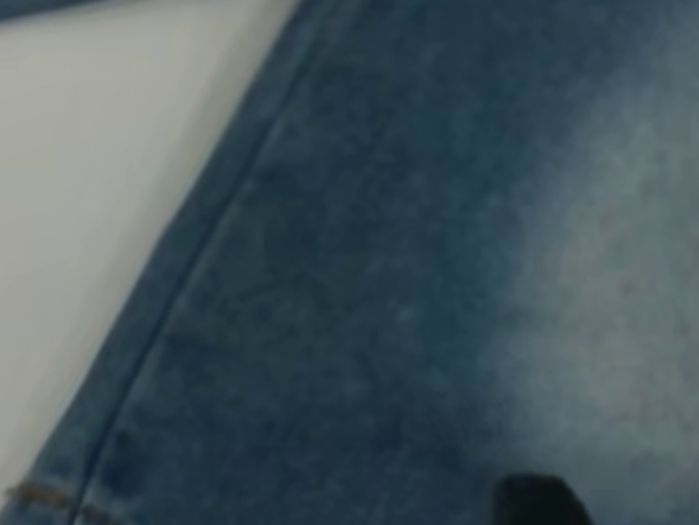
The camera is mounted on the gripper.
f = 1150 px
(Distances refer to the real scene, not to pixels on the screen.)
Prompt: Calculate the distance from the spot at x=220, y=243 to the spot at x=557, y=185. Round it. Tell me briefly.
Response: Looks like 8 cm.

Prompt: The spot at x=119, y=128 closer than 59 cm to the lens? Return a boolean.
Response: True

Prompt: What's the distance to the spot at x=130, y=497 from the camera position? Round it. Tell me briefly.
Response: Looks like 25 cm.

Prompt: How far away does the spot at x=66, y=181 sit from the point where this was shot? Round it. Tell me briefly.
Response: Close to 27 cm.

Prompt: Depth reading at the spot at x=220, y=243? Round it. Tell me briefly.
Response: Its depth is about 26 cm.

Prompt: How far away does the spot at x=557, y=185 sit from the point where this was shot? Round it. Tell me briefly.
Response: I'd say 27 cm.

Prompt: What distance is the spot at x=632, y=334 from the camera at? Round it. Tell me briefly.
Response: Roughly 27 cm from the viewpoint.

